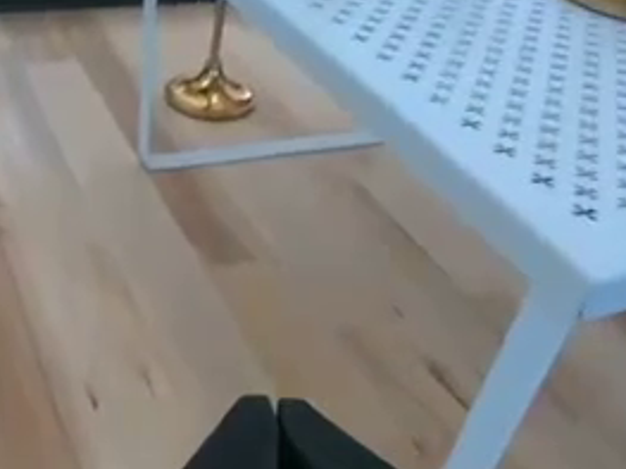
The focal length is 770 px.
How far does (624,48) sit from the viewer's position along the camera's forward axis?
323 mm

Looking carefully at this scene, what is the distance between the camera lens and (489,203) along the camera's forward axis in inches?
8.37

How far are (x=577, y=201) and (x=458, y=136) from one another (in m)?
0.038

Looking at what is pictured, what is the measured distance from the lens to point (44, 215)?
42.6 cm

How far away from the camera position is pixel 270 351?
0.371 metres

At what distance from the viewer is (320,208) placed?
0.482 meters

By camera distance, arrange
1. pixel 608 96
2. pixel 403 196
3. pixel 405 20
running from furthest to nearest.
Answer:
pixel 403 196 → pixel 405 20 → pixel 608 96

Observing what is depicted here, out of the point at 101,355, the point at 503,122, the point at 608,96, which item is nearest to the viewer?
the point at 503,122

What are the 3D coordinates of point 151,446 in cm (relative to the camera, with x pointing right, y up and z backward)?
(-6.6, -8.7, -30.9)

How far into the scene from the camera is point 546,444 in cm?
35.5

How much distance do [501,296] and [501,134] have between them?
21.5cm

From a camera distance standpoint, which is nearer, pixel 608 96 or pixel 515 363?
pixel 515 363

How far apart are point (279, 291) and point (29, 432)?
153 millimetres

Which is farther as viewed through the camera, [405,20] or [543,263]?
[405,20]

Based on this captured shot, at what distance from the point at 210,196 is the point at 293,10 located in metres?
0.188

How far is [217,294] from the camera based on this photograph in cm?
39.7

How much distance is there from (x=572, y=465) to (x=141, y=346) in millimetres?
197

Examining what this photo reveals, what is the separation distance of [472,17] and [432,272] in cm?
16.3

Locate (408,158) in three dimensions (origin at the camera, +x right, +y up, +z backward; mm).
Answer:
(27, 22, -238)

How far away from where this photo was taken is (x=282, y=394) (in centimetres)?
34.9

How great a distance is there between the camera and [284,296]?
0.406 metres

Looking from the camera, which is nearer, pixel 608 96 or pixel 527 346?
pixel 527 346

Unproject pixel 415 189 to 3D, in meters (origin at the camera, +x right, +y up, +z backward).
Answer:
(0.064, 0.028, -0.521)
